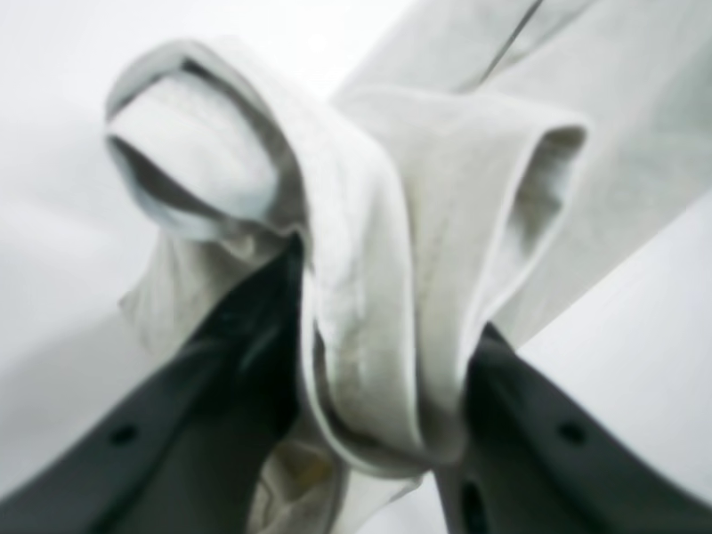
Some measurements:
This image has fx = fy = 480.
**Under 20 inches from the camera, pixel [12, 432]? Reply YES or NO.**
YES

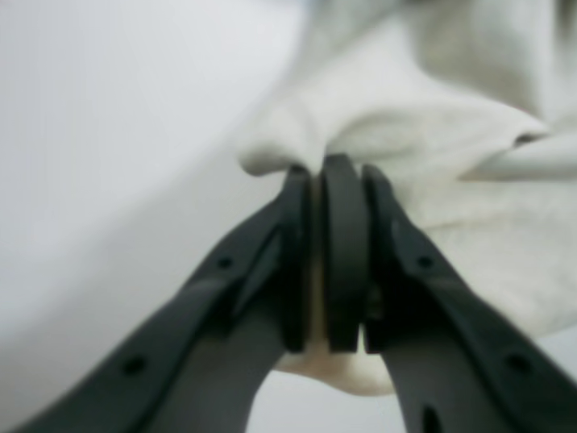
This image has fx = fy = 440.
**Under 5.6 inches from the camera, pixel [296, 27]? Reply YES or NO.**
NO

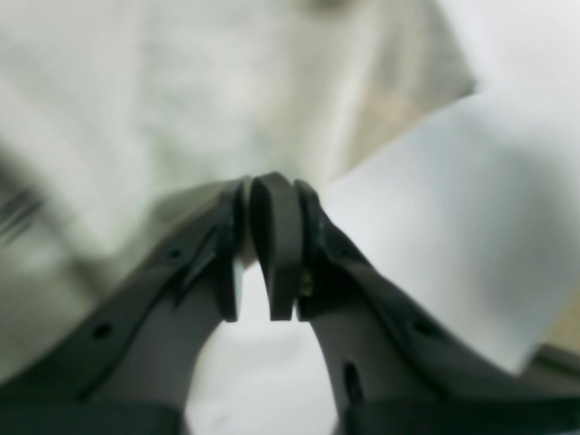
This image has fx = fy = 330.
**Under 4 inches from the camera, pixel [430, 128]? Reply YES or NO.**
NO

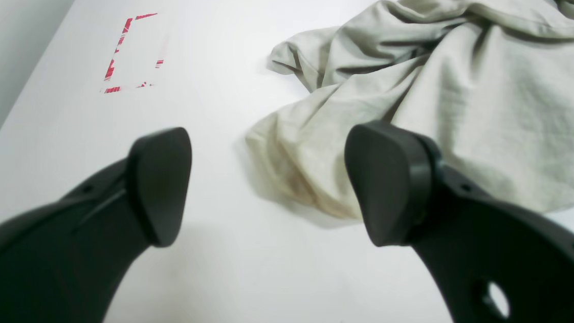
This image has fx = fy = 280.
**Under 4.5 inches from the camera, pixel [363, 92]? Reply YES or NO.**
NO

